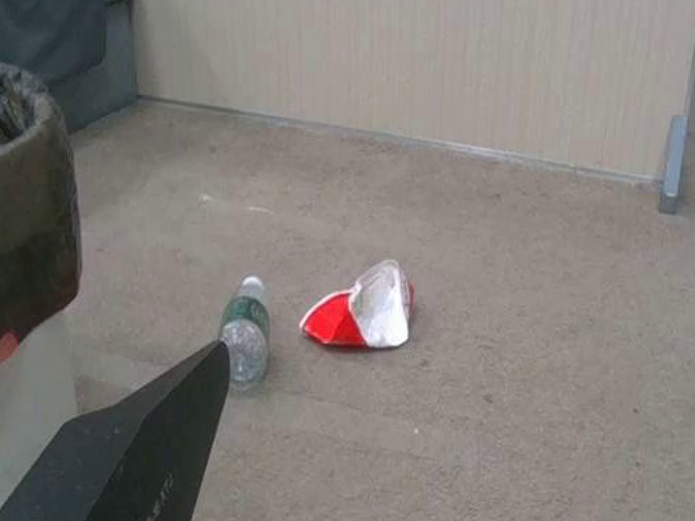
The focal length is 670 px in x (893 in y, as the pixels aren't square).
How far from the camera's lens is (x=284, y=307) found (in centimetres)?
96.2

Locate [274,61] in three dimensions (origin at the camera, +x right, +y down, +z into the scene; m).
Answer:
(-0.163, -0.345, 1.638)

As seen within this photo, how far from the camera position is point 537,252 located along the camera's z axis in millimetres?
1111

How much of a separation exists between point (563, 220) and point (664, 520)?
0.647 metres

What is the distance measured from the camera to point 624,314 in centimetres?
95.5

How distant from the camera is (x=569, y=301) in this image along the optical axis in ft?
3.223

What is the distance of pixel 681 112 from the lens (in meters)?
1.329

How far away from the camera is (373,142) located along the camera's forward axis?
152.0 centimetres

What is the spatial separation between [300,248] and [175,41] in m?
0.782

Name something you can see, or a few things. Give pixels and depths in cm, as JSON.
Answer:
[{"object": "red-and-white wrapper", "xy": [362, 311], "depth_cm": 89.1}, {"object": "small plastic bottle", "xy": [247, 333], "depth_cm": 81.1}]

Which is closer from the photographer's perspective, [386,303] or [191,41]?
[386,303]

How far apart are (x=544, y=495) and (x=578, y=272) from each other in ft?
1.530

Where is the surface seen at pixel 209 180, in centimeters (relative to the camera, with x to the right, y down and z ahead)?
(-25.2, -10.9, 131.8)

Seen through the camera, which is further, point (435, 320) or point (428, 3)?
point (428, 3)

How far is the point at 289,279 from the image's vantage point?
102.7 cm

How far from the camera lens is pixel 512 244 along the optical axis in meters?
1.137

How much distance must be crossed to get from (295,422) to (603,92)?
37.38 inches
